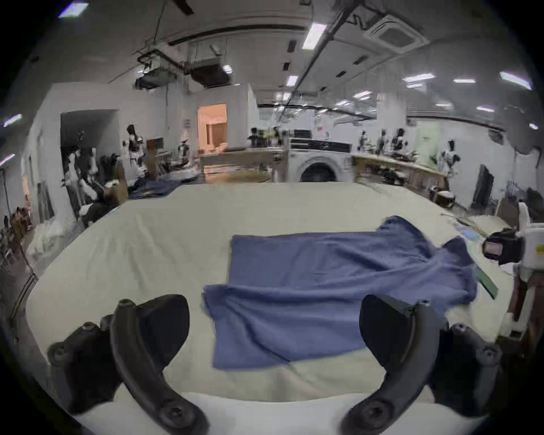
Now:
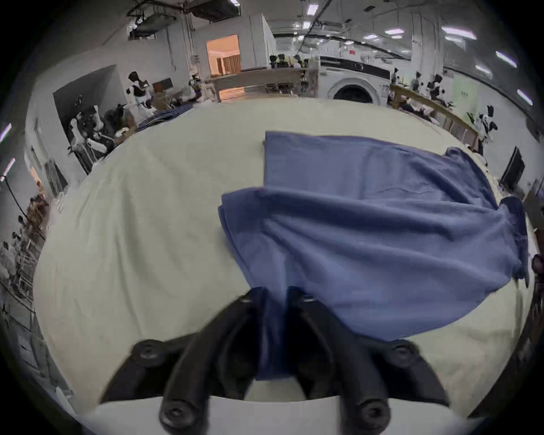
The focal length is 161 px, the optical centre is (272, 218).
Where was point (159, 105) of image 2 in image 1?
[150, 164]
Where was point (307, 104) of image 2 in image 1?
[273, 192]
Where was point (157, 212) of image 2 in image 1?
[160, 285]
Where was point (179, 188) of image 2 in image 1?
[175, 271]
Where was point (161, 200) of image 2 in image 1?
[163, 277]
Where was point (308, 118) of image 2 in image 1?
[268, 212]
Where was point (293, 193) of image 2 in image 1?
[243, 281]
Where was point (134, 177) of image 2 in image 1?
[137, 252]
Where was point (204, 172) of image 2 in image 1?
[191, 261]
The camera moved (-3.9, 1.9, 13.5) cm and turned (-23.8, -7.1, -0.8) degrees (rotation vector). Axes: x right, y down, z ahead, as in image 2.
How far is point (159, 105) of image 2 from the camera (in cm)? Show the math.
Match in image 1: (150, 164)
Lens distortion: too large to triangulate
Depth by eye ≈ 267.9 cm
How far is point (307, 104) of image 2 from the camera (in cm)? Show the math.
Match in image 1: (273, 192)
Lens distortion: too large to triangulate
Depth by eye ≈ 50.3 cm
